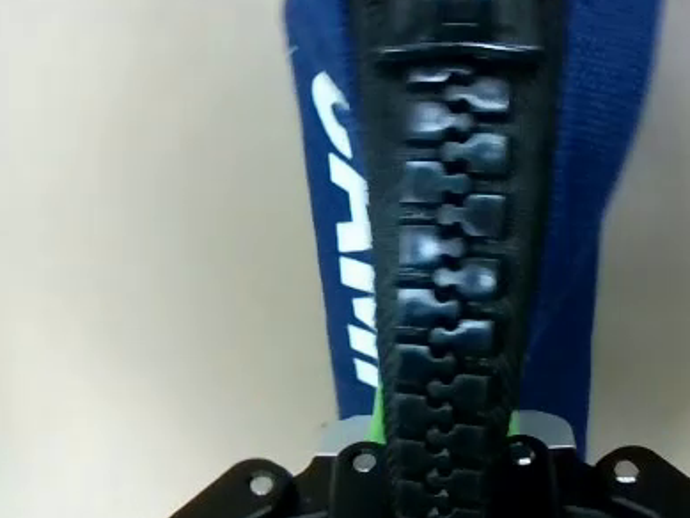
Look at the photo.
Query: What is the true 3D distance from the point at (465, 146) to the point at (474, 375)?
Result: about 2.9 cm
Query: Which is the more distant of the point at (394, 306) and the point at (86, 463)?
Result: the point at (86, 463)
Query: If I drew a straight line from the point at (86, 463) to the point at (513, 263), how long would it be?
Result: about 22.8 cm
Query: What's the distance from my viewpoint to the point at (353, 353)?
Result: about 15.9 cm
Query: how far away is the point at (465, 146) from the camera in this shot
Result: about 6.9 cm
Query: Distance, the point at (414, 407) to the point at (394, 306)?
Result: about 1.4 cm
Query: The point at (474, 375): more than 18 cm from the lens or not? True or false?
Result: false
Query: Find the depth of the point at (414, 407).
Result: about 8.1 cm
